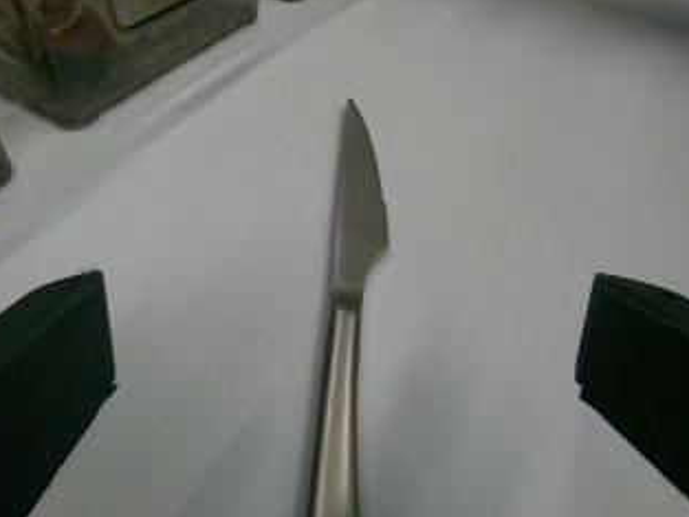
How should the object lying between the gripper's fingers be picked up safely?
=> Grip it by the handle and keep clear of the sharp blade.
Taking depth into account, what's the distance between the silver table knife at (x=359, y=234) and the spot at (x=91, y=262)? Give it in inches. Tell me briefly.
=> roughly 3.9 in
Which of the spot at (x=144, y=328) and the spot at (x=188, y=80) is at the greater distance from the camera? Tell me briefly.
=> the spot at (x=188, y=80)
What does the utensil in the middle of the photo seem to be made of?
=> It seems to be made of metal, probably stainless steel.
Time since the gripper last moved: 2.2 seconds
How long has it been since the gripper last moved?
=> It has been 2.2 seconds since the gripper last moved.
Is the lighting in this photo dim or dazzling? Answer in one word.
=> Dim
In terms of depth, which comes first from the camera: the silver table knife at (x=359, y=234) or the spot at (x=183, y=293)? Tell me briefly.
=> The spot at (x=183, y=293) is closer to the camera.
